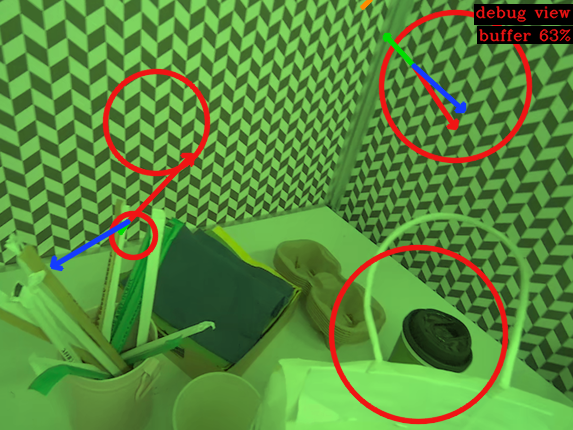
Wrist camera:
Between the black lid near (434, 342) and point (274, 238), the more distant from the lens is point (274, 238).
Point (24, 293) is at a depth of 237mm.
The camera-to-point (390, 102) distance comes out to 906mm.
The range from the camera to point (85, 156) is 535mm.
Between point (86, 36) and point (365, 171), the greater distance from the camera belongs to point (365, 171).
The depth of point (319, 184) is 984mm.
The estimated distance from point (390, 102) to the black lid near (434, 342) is 586mm.
